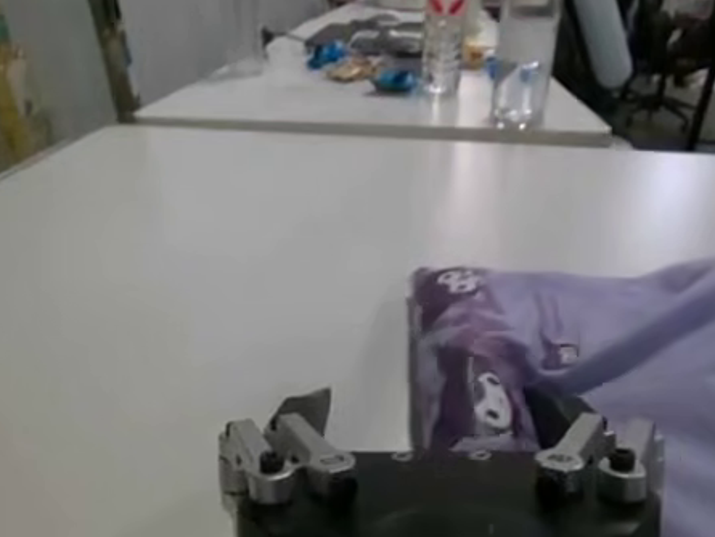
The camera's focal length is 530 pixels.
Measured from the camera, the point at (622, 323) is 26 centimetres away.
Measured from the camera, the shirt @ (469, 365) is 25 centimetres away.
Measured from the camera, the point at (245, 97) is 75 centimetres away.
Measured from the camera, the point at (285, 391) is 25 centimetres away.
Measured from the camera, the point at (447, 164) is 51 centimetres away.
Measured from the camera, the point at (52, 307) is 32 centimetres away.
